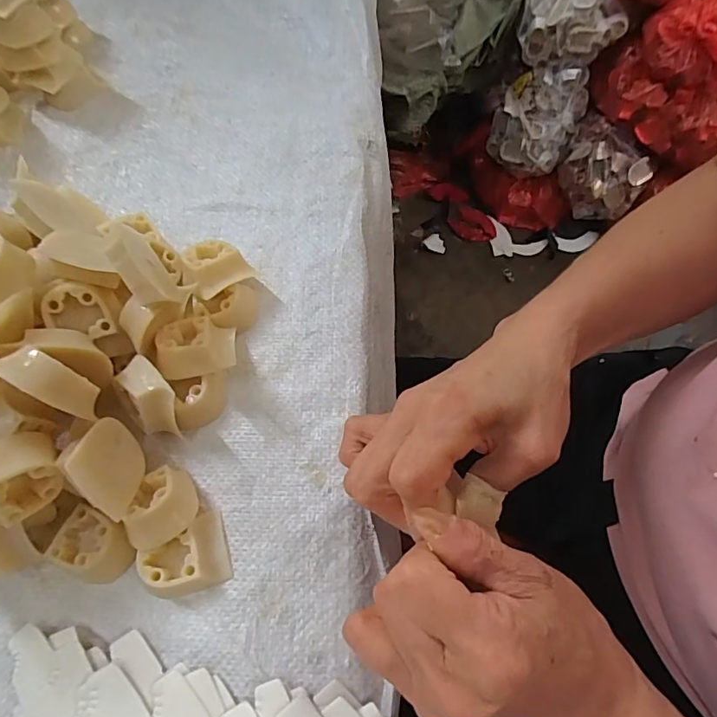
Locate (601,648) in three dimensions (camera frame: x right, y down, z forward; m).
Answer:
(0.094, 0.112, 0.166)

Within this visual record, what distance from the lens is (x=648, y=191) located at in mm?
1076

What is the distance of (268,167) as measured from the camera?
376 millimetres

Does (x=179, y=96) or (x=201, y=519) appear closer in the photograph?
(x=201, y=519)

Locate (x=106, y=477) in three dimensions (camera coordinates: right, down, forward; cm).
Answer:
(-12.0, 6.0, 24.2)

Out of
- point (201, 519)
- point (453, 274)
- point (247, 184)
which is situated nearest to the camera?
point (201, 519)

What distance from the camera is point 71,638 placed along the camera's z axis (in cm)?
23.9

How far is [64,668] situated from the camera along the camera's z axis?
0.759 ft

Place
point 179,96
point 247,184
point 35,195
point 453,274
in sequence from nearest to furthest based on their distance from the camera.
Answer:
point 35,195
point 247,184
point 179,96
point 453,274

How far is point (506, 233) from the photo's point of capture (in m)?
1.218

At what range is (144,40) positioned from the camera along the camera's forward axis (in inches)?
17.63

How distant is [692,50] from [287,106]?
922 mm

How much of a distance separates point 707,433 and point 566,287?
0.104 metres

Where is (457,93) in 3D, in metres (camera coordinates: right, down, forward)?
(0.237, -0.591, 1.185)

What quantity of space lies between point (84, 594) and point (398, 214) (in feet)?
3.696

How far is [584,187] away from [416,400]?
108.7cm

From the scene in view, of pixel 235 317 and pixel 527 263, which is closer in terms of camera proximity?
pixel 235 317

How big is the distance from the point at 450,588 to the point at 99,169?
38.2cm

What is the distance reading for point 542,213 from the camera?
1200 mm

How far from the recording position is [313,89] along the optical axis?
40.6 cm

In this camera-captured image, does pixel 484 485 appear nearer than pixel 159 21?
Yes

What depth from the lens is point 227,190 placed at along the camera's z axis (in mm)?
369

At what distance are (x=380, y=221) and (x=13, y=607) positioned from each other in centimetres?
33.1
